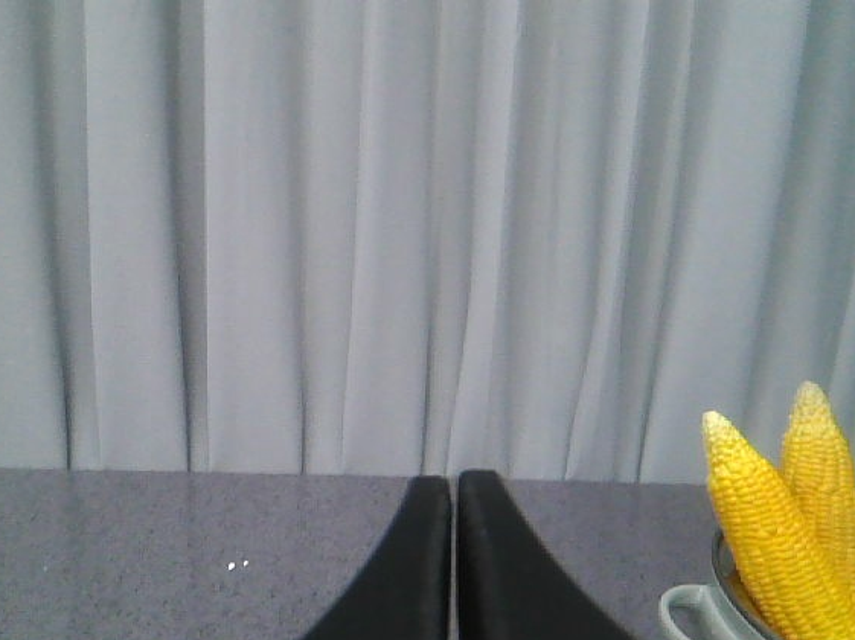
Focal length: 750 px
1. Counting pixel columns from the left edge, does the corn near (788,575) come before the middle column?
no
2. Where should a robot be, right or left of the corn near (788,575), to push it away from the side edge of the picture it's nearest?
right
